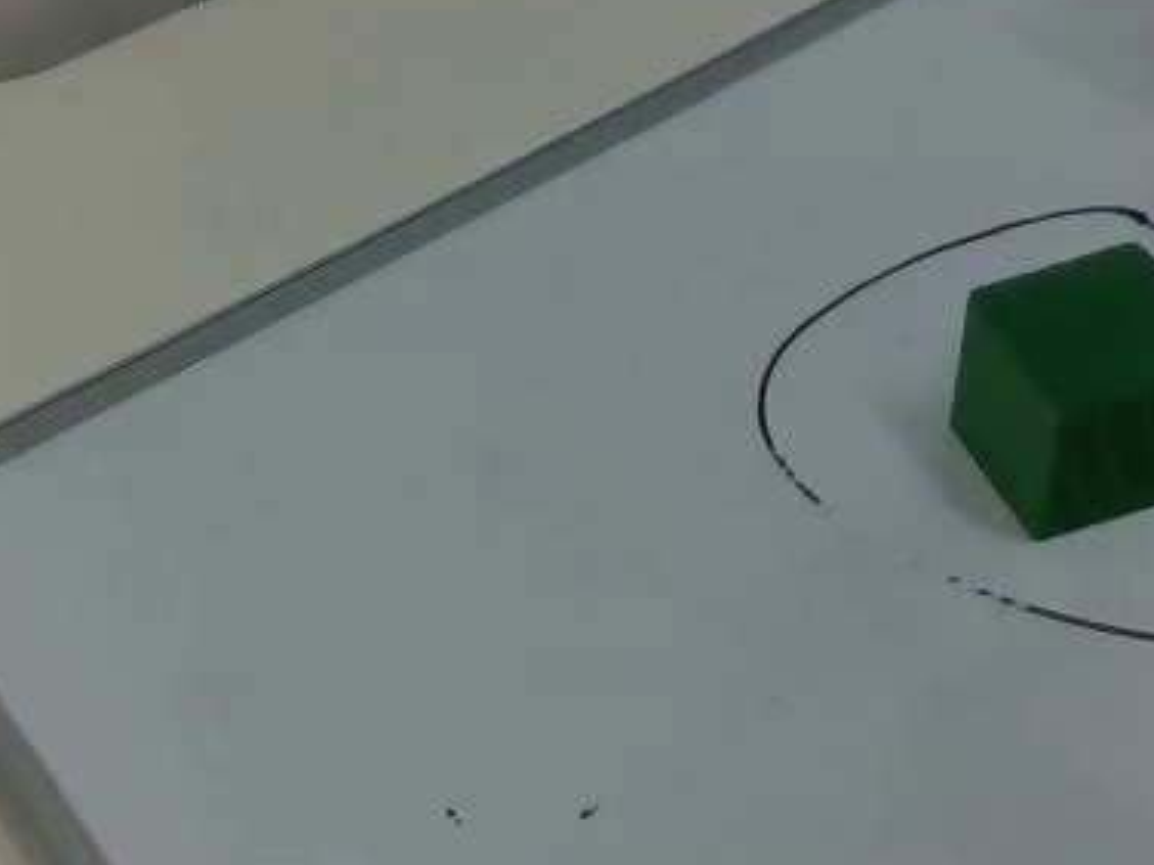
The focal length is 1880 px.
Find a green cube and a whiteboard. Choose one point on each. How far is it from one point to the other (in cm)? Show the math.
Green cube: pixel (1094, 384), depth ≈ 46.4 cm
Whiteboard: pixel (630, 845), depth ≈ 45.1 cm
Difference across the image ≈ 16.0 cm
Depth difference = 46.4 - 45.1 = 1.3 cm
Distance = sqrt(difference across the image^2 + depth difference^2) = sqrt(16.0^2 + 1.3^2) = 16.1 cm
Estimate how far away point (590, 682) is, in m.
0.485
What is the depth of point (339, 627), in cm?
50.7
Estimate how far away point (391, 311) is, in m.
0.591
